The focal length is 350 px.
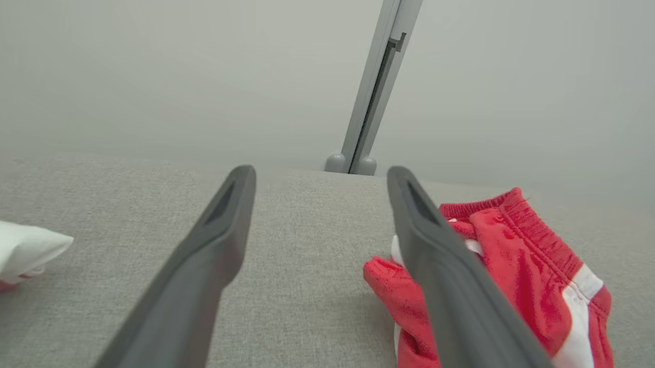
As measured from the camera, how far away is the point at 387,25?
1.950 feet

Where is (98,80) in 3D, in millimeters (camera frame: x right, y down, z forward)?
(-376, -170, 565)

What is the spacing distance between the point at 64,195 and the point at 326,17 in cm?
45.1

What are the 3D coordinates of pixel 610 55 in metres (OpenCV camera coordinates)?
(0.590, -0.267, 0.692)

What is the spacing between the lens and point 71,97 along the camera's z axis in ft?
1.884

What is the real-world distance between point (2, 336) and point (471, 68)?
0.723 meters

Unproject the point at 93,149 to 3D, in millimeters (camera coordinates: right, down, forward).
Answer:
(-421, -61, 630)

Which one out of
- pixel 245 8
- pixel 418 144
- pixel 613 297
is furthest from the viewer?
pixel 418 144

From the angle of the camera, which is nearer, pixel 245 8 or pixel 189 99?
pixel 245 8

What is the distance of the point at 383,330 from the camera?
24.6cm

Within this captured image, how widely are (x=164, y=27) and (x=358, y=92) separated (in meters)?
0.344

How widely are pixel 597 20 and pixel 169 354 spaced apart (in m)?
0.876

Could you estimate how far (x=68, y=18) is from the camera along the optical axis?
1.661 ft

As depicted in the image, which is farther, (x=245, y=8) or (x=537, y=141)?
(x=537, y=141)

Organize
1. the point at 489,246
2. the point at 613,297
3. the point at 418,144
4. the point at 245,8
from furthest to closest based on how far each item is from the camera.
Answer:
the point at 418,144 → the point at 245,8 → the point at 613,297 → the point at 489,246

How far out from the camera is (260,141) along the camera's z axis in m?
0.677

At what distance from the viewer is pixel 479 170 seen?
81.1 centimetres

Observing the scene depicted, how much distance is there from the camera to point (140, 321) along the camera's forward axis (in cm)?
6.3

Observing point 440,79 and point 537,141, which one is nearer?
point 440,79

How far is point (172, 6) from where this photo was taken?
521 mm

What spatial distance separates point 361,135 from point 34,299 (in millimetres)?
591

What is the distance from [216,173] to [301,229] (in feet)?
0.418

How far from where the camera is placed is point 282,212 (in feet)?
1.103
